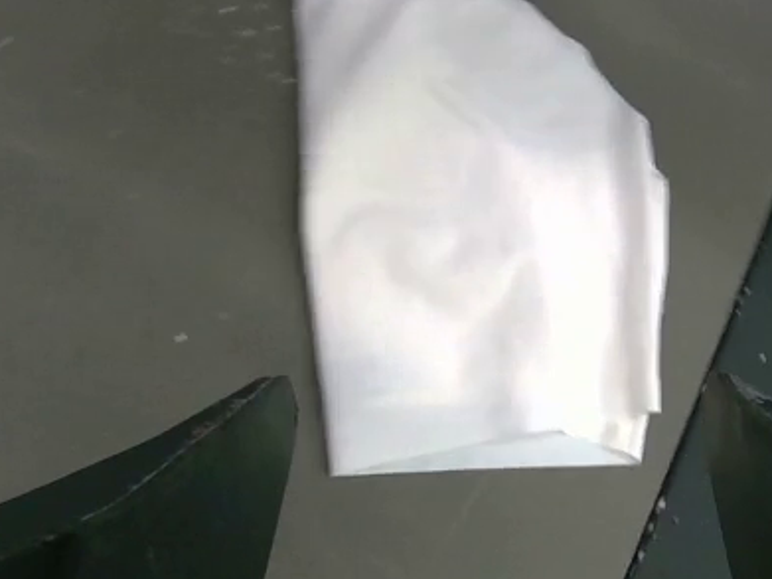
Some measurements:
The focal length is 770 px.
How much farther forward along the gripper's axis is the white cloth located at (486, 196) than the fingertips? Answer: Around 15.6 cm to go.
